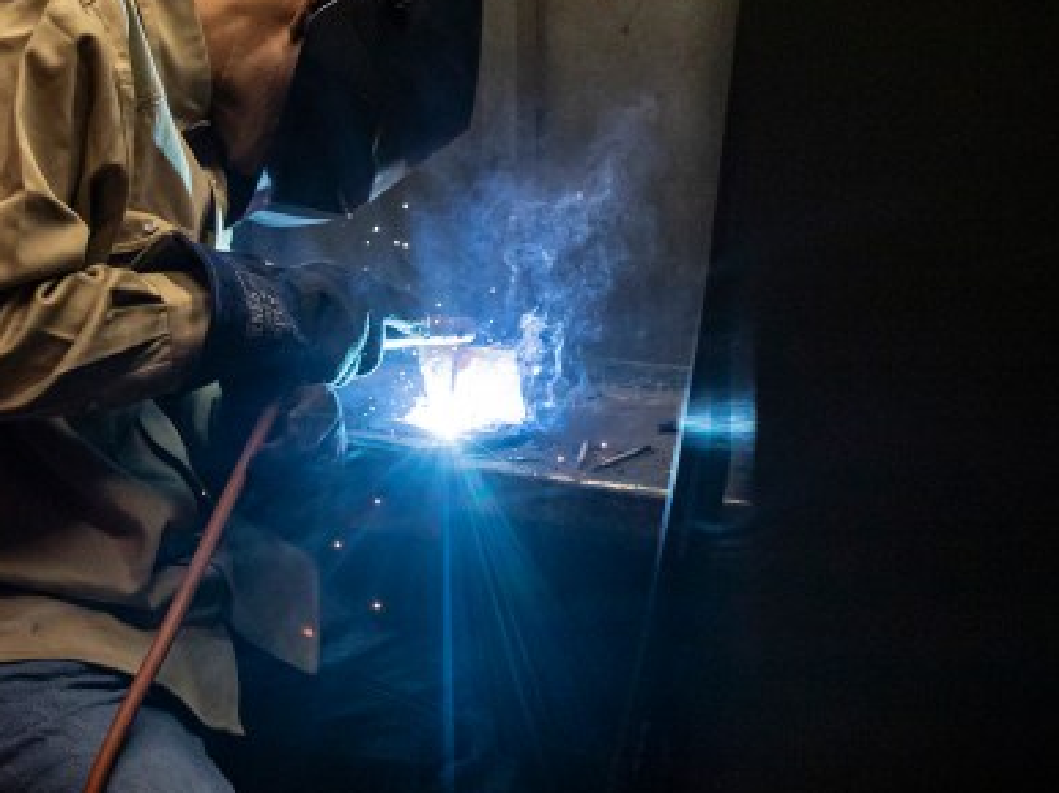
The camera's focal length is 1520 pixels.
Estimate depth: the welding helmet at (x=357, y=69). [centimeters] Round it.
about 159cm
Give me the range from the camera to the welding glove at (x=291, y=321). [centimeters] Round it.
about 143cm
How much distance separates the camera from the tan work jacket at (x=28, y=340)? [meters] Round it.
about 1.22m
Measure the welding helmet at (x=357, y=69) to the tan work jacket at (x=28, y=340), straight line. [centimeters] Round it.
about 51cm
